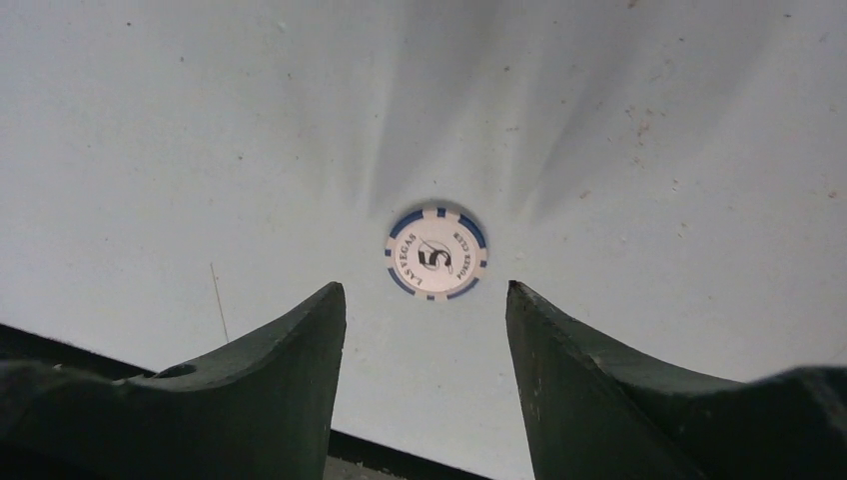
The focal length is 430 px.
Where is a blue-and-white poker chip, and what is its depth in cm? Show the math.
Pixel: (436, 250)
Endpoints: (385, 254), (486, 254)
Size in pixels = 486 - 385 = 101 px
Actual size ≈ 4.0 cm
Depth = focal length * actual size / size in pixels = 430 * 4.0 / 101 = 17.0 cm
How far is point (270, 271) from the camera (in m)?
0.18
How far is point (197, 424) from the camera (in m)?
0.05
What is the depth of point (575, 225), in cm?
16.2
